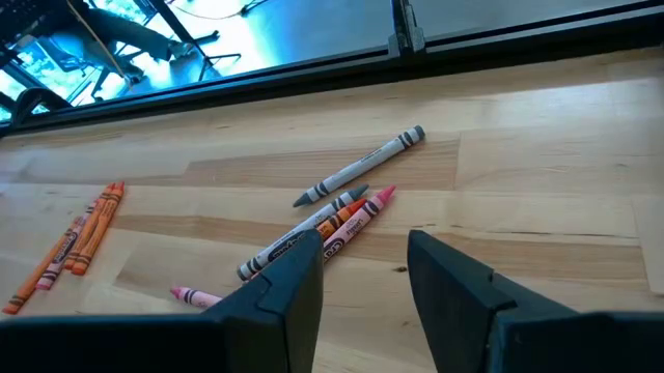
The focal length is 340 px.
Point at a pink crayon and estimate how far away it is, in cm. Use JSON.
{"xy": [349, 229], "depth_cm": 18.8}
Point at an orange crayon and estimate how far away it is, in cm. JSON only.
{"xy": [84, 259], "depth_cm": 26.7}
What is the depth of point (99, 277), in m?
0.256
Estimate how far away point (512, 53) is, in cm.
21.5
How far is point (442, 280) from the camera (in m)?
0.078
